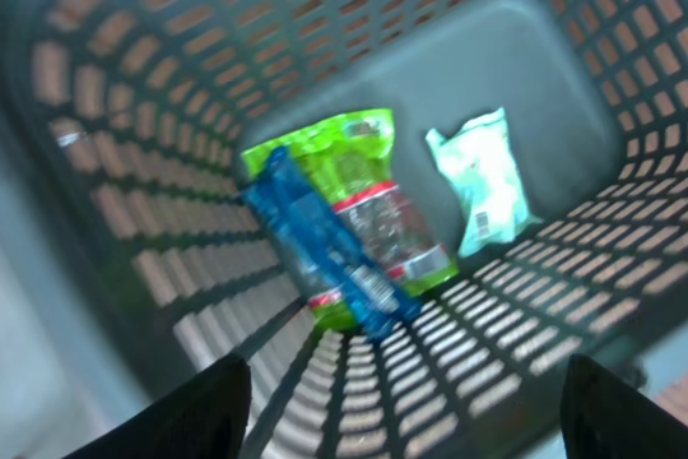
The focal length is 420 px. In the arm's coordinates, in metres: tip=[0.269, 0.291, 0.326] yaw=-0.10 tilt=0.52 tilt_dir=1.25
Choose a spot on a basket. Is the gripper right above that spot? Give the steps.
Basket: pixel (646, 88)
Spot straight below the gripper: (361, 286)
Gap right in the picture: about 0.253 m
Gap up in the picture: about 0.177 m
Picture right, in the arm's axes = (cos(yaw), sin(yaw)) = (cos(-0.10), sin(-0.10)) = (0.995, -0.100)
Picture up, in the arm's axes = (-sin(yaw), cos(yaw)) = (0.100, 0.995)
Move = gap right * picture right + gap up * picture up = 0.253 * (0.995, -0.100) + 0.177 * (0.100, 0.995) = (0.269, 0.151) m
New position = tip + move = (0.269, 0.291) + (0.269, 0.151) = (0.538, 0.442) m
Distance to move = sqrt(0.269^2 + 0.151^2) = 0.308 m
Lined up (within 0.02 m)? 0.308 >= 0.02, so no
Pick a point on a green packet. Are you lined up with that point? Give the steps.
Green packet: pixel (340, 148)
Spot straight below the gripper: (361, 286)
Gap right in the picture: about -0.019 m
Gap up in the picture: about 0.124 m
Picture right, in the arm's axes = (cos(yaw), sin(yaw)) = (cos(-0.10), sin(-0.10)) = (0.995, -0.100)
Picture up, in the arm's axes = (-sin(yaw), cos(yaw)) = (0.100, 0.995)
Move = gap right * picture right + gap up * picture up = -0.019 * (0.995, -0.100) + 0.124 * (0.100, 0.995) = (-0.007, 0.125) m
New position = tip + move = (0.269, 0.291) + (-0.007, 0.125) = (0.262, 0.416) m
Distance to move = sqrt((-0.007)^2 + 0.125^2) = 0.125 m
Lined up (within 0.02 m)? 0.125 >= 0.02, so no
